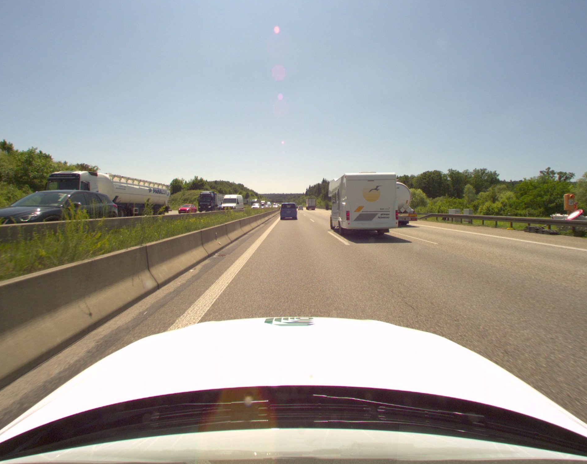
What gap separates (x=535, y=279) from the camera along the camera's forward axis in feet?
19.9

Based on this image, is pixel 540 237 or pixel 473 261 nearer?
pixel 473 261

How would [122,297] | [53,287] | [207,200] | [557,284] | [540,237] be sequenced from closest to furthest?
[53,287]
[122,297]
[557,284]
[540,237]
[207,200]

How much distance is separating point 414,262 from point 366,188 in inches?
193

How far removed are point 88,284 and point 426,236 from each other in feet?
42.0

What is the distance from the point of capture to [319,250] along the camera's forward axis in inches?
402

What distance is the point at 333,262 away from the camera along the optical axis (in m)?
8.03

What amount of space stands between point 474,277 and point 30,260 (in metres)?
7.42

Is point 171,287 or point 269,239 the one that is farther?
point 269,239

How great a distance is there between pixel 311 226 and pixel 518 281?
51.1 ft

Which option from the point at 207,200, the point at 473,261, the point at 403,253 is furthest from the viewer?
the point at 207,200

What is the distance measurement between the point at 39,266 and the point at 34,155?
40224mm

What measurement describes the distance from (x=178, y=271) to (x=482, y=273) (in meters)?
6.60

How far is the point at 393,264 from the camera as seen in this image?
7.62 m

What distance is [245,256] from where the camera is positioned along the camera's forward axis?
354 inches

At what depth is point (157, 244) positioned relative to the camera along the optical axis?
612 centimetres

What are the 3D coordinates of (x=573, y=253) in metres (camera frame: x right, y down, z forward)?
(8.21, 0.59, 9.15)

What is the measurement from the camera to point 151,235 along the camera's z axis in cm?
674

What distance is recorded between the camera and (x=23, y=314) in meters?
3.02

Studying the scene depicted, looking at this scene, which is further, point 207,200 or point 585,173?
point 585,173

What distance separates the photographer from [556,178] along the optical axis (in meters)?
60.1

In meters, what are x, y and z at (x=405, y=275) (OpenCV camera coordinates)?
(2.34, 0.87, 6.46)

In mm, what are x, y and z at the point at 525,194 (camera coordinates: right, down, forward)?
(46565, -7657, 61242)
